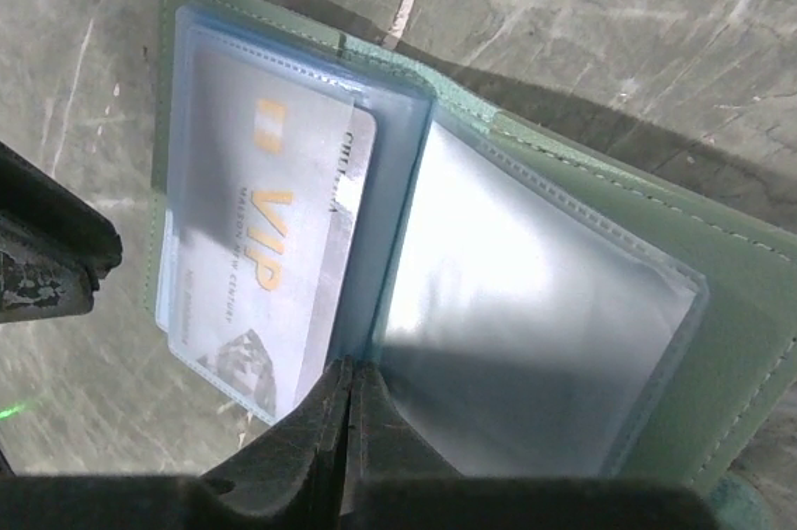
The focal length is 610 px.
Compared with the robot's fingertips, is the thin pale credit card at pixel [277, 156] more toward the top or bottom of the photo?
top

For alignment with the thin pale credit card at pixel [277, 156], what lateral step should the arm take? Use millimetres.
17 millimetres left

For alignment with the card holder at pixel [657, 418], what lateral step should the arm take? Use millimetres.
55 millimetres right

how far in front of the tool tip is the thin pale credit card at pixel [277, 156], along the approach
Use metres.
~0.031 metres

